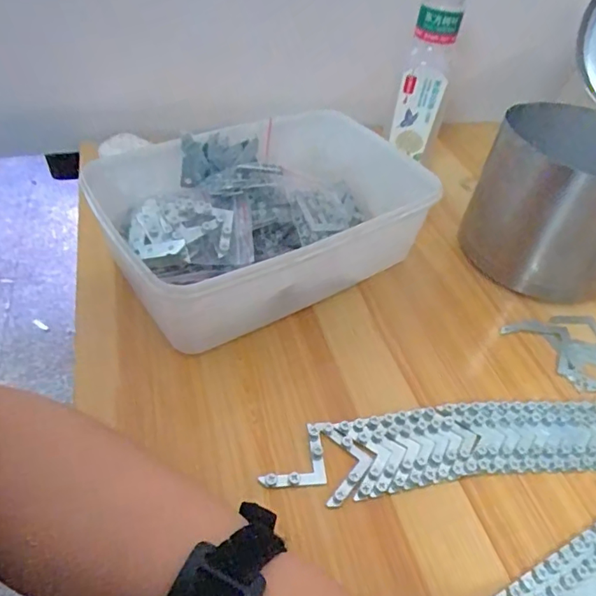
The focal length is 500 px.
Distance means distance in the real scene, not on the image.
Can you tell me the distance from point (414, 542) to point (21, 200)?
6.018ft

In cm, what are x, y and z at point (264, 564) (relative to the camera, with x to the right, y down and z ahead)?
(-1.5, 12.1, 22.6)

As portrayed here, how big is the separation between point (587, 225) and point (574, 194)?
0.028 metres

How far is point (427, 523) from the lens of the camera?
298 mm

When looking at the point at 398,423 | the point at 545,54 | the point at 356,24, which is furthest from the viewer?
the point at 545,54

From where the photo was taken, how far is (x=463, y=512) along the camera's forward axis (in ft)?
0.999

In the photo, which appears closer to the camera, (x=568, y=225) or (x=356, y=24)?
(x=568, y=225)

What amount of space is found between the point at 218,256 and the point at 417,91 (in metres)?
0.281

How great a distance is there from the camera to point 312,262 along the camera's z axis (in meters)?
0.360

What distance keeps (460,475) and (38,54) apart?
437mm

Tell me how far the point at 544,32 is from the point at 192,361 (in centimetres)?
59.1

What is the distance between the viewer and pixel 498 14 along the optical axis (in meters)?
0.575

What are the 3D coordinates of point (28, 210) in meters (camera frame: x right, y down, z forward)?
(-0.923, -0.300, 1.702)

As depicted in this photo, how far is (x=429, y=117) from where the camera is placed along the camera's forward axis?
20.31 inches

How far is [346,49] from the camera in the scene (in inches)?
20.50

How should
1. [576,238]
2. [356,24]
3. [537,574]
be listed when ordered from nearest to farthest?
[537,574] → [576,238] → [356,24]

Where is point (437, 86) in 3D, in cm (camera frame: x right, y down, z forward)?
(13.7, -20.8, 49.0)

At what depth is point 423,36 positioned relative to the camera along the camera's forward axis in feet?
1.559

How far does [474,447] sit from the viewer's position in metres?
0.335

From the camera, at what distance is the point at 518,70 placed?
658 millimetres

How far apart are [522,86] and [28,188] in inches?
67.01

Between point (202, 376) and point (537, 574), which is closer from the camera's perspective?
point (537, 574)
